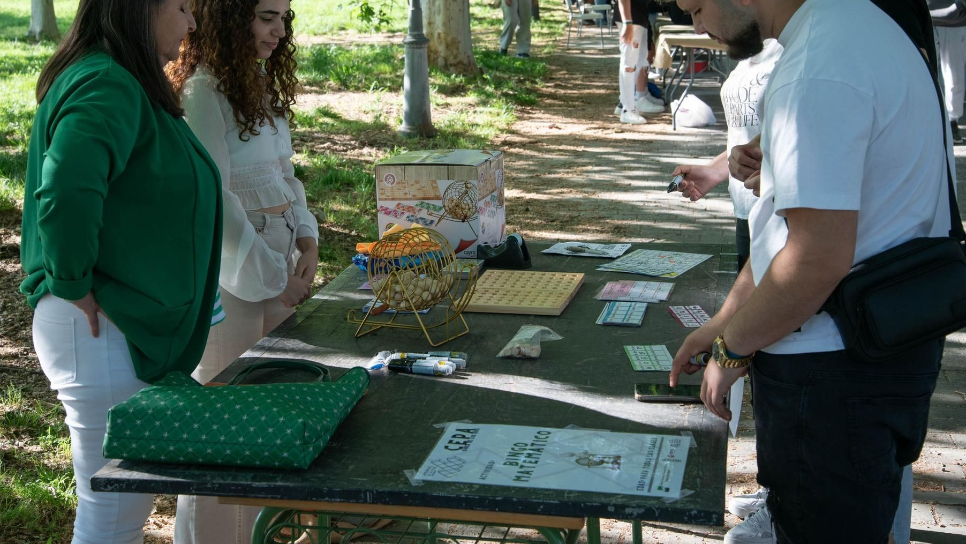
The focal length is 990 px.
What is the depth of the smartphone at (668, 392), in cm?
231.4
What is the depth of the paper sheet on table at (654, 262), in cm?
342.0
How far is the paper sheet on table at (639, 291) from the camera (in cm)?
309.8
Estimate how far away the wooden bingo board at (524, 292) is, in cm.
306.4
